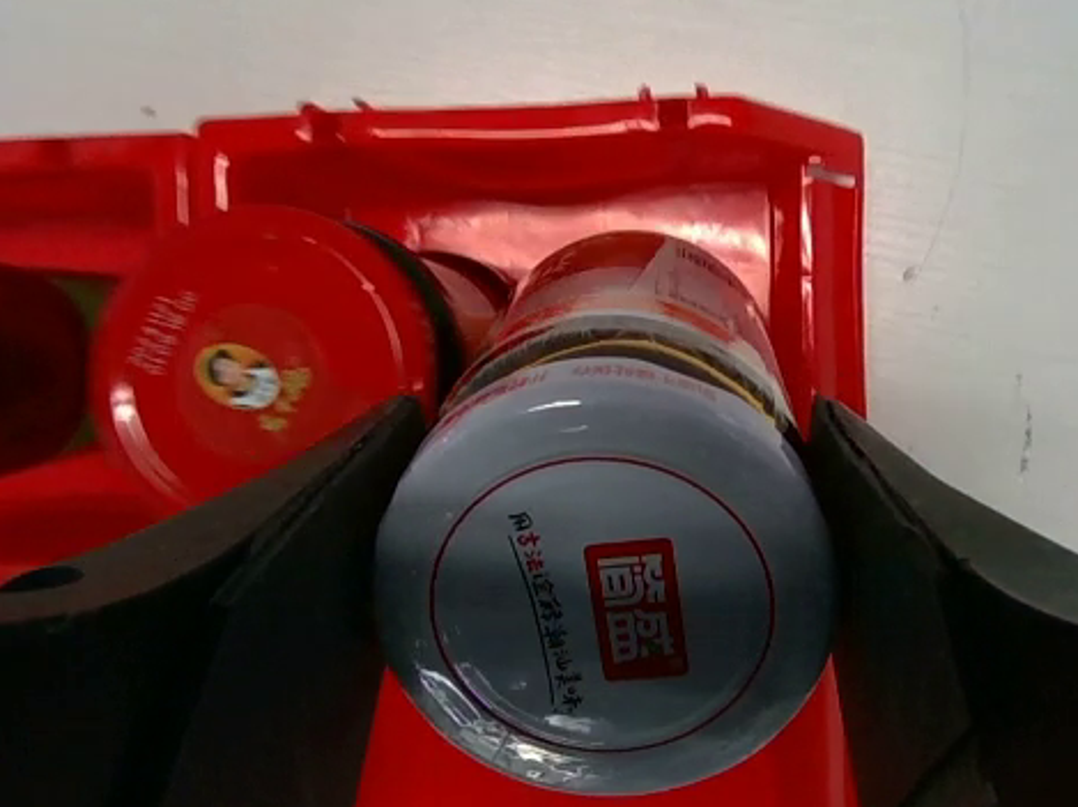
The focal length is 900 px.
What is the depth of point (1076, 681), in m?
0.053
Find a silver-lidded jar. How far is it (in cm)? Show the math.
Position in the image: (605, 569)
Edges: (377, 590), (798, 463)
Size in the image = √((798 − 377)² + (590 − 463)²) = 440 px
True size ≈ 5.4 cm
Depth = focal length × true size ÷ size in the image = 900 × 5.4 ÷ 440 = 11.0 cm
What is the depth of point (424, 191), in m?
0.287
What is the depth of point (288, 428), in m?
0.168
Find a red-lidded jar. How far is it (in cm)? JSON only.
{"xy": [3, 336], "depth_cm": 19.9}
